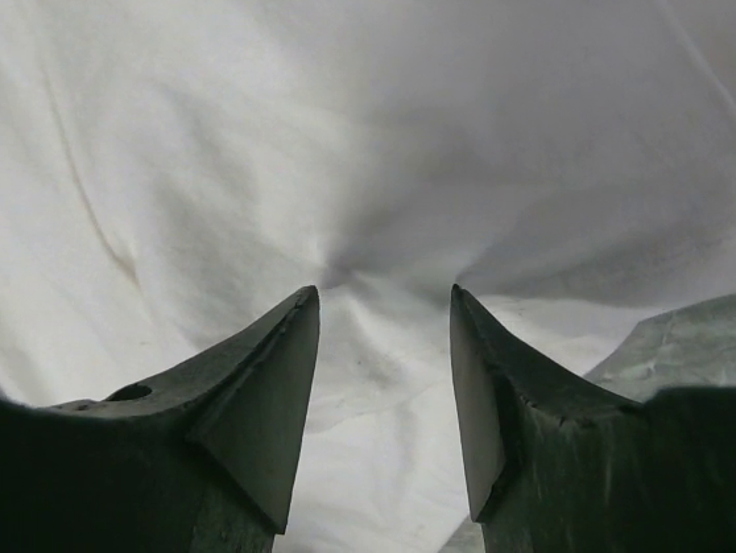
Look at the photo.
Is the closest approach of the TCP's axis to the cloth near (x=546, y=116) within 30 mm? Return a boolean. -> False
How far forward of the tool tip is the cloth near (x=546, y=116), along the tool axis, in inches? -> About 0.5 in along the axis.
